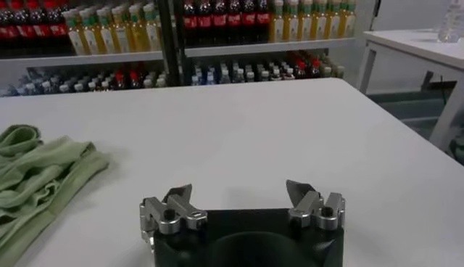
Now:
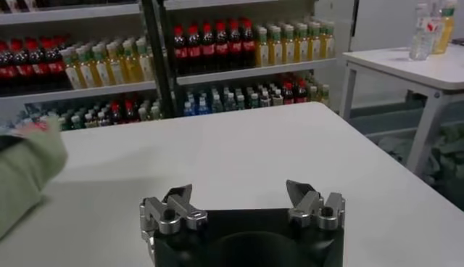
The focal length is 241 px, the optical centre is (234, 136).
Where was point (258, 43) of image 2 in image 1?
[273, 16]
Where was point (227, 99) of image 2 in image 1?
[236, 75]
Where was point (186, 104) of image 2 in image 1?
[193, 78]
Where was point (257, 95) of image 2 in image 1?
[267, 73]
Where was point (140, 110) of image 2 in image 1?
[145, 82]
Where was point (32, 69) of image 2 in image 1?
[33, 30]
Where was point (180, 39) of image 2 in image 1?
[190, 7]
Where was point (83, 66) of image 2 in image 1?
[86, 30]
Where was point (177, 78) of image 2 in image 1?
[185, 50]
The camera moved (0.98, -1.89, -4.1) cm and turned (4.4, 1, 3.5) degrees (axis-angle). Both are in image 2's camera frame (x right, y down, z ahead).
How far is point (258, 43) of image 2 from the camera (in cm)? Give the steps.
Same point in image 1: (273, 16)
Lens distortion: small
With the camera's turn undone = (273, 16) rotated by (-4.4, -1, -3.5) degrees = (261, 37)
Shift in y = 37 − 43 = -6 px, too small to triangulate
Depth ≈ 126.1 cm
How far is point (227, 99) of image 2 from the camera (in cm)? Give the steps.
Same point in image 1: (236, 75)
Lens distortion: small
With the camera's turn undone = (236, 75) rotated by (-4.4, -1, -3.5) degrees = (229, 94)
Shift in y = 94 − 99 = -5 px, too small to triangulate
Depth ≈ 137.0 cm
